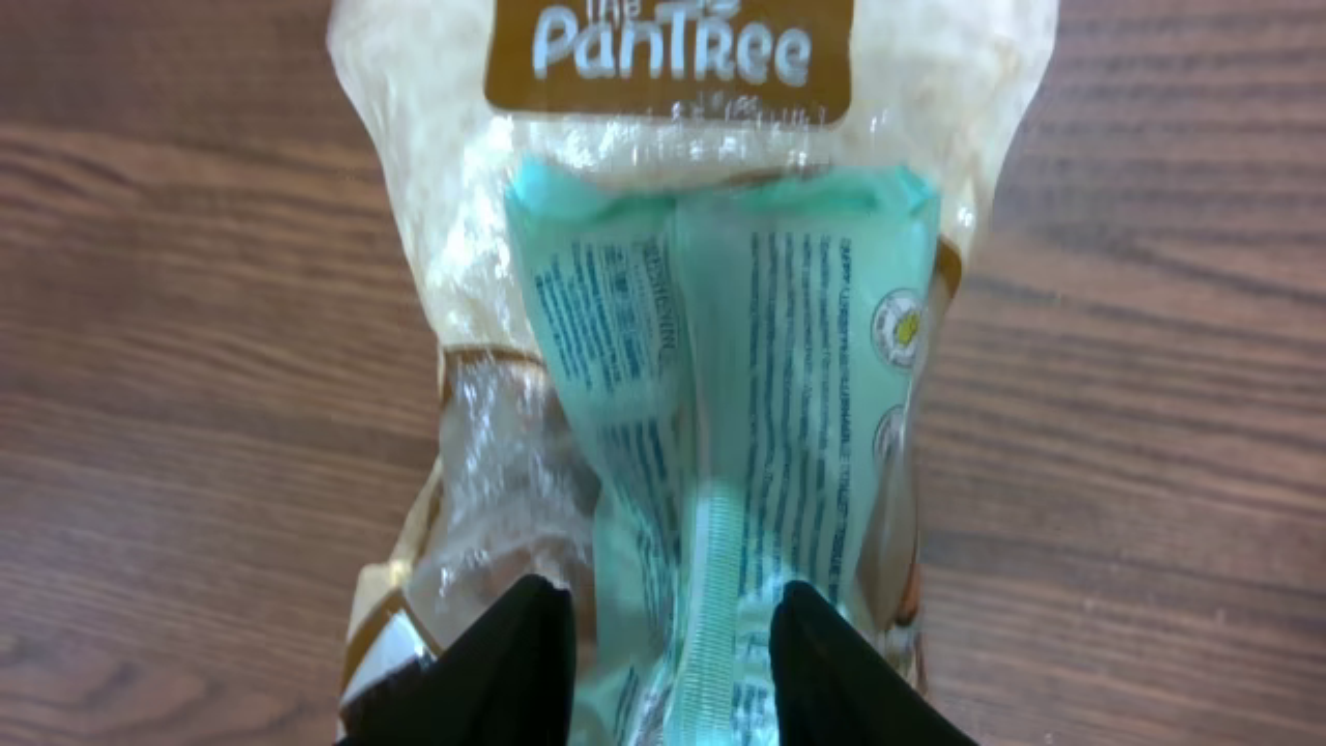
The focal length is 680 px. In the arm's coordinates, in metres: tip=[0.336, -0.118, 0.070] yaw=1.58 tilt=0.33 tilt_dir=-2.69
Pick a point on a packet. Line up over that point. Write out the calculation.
Packet: at (701, 166)
Going straight down, the gripper lands at: (706, 461)
Error right in the image ≈ 0.001 m
Error up in the image ≈ 0.068 m
Image right, in the arm's axes = (cos(yaw), sin(yaw)) = (cos(1.58), sin(1.58)) = (-0.009, 1.000)
Image up, in the arm's axes = (-sin(yaw), cos(yaw)) = (-1.000, -0.009)
Move = error right · image right + error up · image up = 0.001 · (-0.009, 1.000) + 0.068 · (-1.000, -0.009) = (-0.068, 0.000) m
Goal = tip + move = (0.336, -0.118) + (-0.068, 0.000) = (0.268, -0.118) m
Length of the move = √((-0.068)² + 0.000²) = 0.068 m
Lined up to begin with (within 0.02 m)? 0.068 ≥ 0.02, so no
